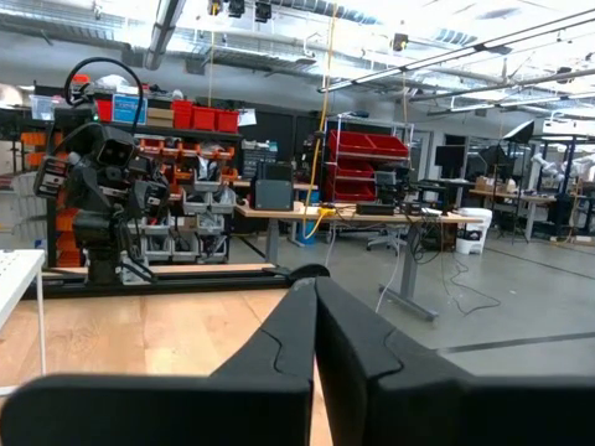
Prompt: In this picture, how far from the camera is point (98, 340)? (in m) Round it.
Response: 0.56 metres

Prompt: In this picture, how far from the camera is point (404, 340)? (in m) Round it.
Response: 0.07 metres

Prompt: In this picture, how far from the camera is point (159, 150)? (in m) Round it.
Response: 2.55 metres

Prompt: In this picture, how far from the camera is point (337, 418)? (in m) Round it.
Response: 0.08 metres

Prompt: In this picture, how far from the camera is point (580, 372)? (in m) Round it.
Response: 2.35 metres

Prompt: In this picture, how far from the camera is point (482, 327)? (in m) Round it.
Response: 2.86 metres

